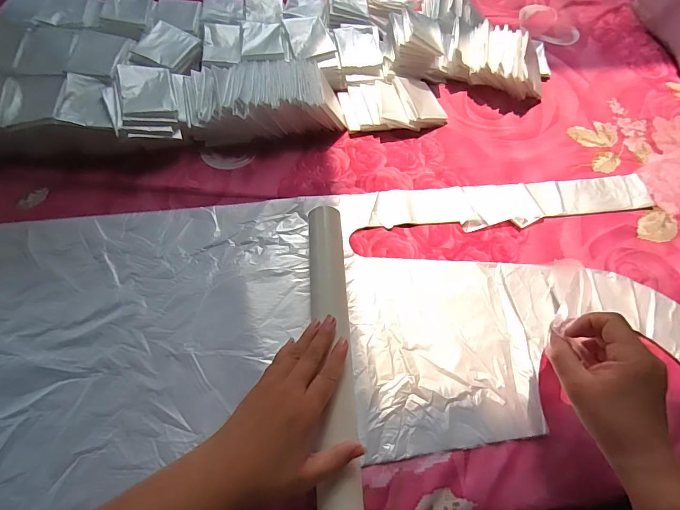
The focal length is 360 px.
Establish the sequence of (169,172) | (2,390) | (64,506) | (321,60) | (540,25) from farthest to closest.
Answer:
(540,25) > (321,60) > (169,172) > (2,390) > (64,506)

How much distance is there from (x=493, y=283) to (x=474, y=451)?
0.598ft

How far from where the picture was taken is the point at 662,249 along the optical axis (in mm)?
464

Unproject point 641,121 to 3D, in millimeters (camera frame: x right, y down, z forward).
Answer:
(469, -207, 565)

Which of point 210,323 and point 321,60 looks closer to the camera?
point 210,323

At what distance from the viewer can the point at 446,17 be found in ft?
2.015

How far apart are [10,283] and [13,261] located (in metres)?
0.029

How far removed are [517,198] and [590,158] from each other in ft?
0.494

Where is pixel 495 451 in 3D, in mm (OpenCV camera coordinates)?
(150, 189, 350)

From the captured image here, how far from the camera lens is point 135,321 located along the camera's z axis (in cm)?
38.5

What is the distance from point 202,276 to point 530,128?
513mm

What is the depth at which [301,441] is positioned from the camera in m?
0.284

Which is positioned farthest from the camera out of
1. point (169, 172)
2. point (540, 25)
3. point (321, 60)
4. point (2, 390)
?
point (540, 25)

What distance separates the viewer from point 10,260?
406 mm

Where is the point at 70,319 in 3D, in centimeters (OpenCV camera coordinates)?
(-28.0, 6.6, 37.8)

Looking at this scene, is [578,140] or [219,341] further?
[578,140]

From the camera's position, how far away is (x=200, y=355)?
0.377 m

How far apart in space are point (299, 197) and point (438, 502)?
0.357 meters

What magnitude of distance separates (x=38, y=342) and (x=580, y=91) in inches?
31.93

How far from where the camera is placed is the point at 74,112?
447 millimetres

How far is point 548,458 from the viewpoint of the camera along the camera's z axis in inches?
13.80

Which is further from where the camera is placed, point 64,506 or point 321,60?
point 321,60

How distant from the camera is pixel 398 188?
490 millimetres
